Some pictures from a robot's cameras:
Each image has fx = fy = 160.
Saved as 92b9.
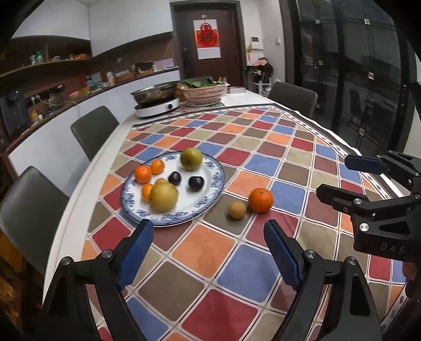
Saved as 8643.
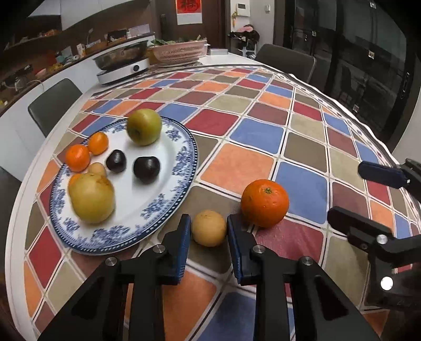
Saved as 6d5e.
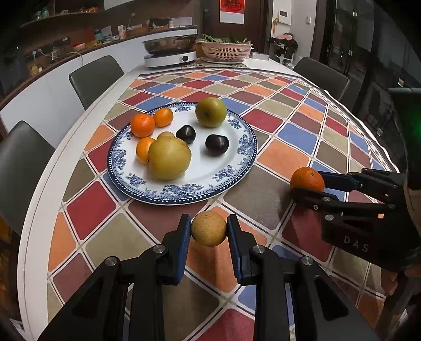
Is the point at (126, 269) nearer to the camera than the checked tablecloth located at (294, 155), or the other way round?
The point at (126, 269)
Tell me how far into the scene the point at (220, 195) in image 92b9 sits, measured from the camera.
~10.6 inches
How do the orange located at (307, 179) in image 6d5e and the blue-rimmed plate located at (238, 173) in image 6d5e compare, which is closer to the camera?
The orange
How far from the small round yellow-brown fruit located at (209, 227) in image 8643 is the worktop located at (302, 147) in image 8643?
~7.0 inches
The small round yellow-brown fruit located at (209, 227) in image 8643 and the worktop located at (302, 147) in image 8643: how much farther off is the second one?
~3.5 inches
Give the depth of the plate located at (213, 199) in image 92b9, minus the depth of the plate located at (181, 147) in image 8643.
3.1 inches
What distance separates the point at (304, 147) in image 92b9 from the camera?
~15.2 inches
